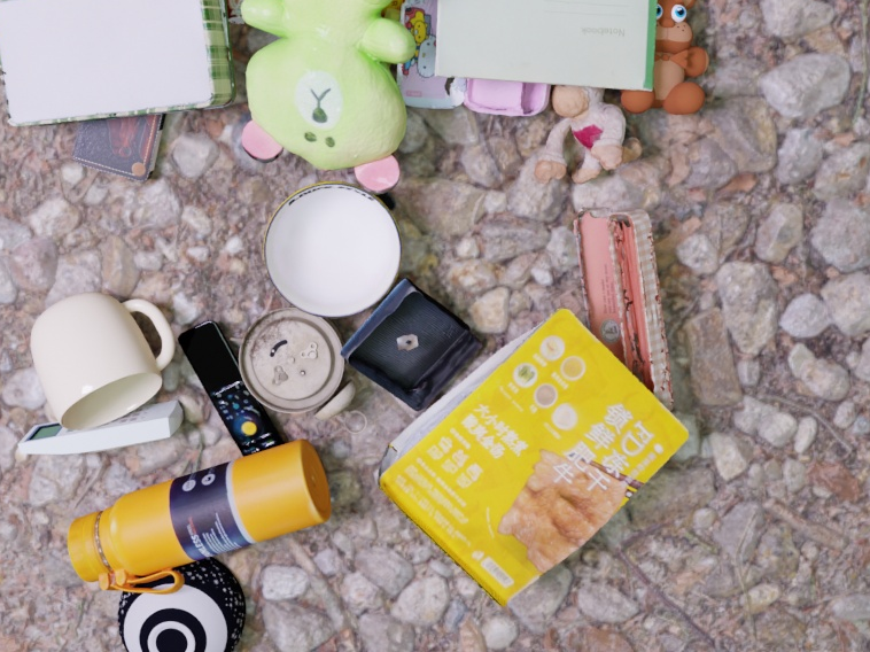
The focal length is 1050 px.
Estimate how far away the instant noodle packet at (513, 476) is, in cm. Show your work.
Edges: (621, 362), (438, 546)
Actual size across the view ≈ 22.6 cm
Apparent size = √((621 − 438)² + (546 − 362)²) = 260 px
Distance = focal length × actual size ÷ apparent size = 1050 × 22.6 ÷ 260 = 91.3 cm
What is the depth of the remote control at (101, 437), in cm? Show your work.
Edges: (16, 448), (183, 417)
Actual size across the view ≈ 15.4 cm
Apparent size = √((183 − 16)² + (448 − 417)²) = 170 px
Distance = focal length × actual size ÷ apparent size = 1050 × 15.4 ÷ 170 = 95.1 cm
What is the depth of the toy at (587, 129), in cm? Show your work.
Edges: (538, 154), (642, 153)
Actual size across the view ≈ 8.7 cm
Apparent size = √((642 − 538)² + (154 − 153)²) = 104 px
Distance = focal length × actual size ÷ apparent size = 1050 × 8.7 ÷ 104 = 87.8 cm
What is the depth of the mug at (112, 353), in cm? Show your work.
Edges: (30, 348), (176, 348)
Actual size across the view ≈ 12.7 cm
Apparent size = 176 − 30 = 146 px
Distance = focal length × actual size ÷ apparent size = 1050 × 12.7 ÷ 146 = 91.3 cm
